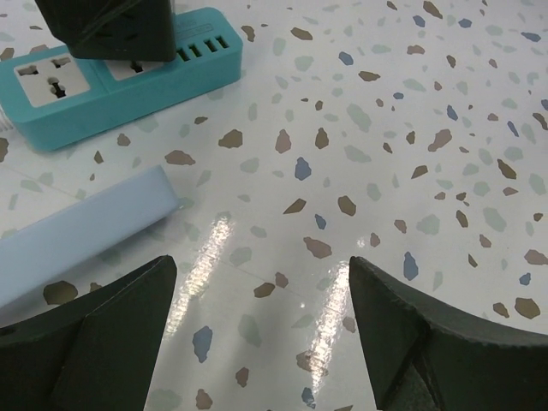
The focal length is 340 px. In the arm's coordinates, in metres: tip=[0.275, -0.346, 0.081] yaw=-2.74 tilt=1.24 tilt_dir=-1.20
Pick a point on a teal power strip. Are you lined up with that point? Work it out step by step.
Teal power strip: at (62, 98)
Spot straight below the gripper: (254, 288)
Gap right in the picture ~ -0.124 m
Gap up in the picture ~ 0.106 m
Picture right, in the arm's axes = (cos(yaw), sin(yaw)) = (cos(-2.74), sin(-2.74)) = (-0.920, -0.391)
Picture up, in the arm's axes = (-sin(yaw), cos(yaw)) = (0.391, -0.920)
Move = gap right * picture right + gap up * picture up = -0.124 * (-0.920, -0.391) + 0.106 * (0.391, -0.920) = (0.156, -0.049) m
Target = tip + move = (0.275, -0.346) + (0.156, -0.049) = (0.431, -0.395) m
Length of the move = sqrt(0.156**2 + (-0.049)**2) = 0.164 m
Lined up (within 0.02 m)? 0.164 >= 0.02, so no
